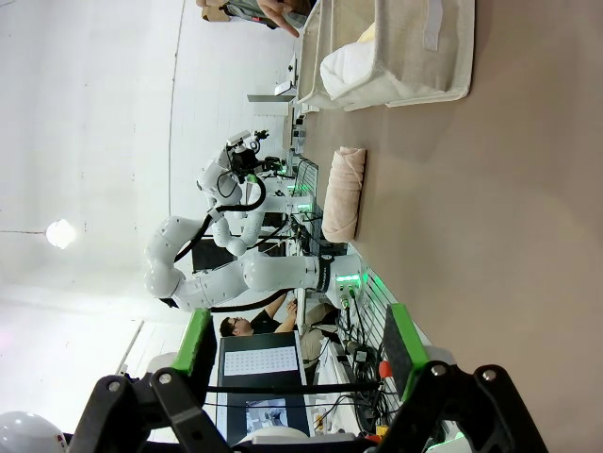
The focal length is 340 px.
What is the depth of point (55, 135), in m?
3.942
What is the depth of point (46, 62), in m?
3.605
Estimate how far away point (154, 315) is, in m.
3.953
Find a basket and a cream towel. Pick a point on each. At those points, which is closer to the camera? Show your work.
Basket: pixel (406, 58), depth ≈ 33.6 cm
Cream towel: pixel (343, 192), depth ≈ 73.6 cm
Compare the depths: 33.6 < 73.6
Closer: basket
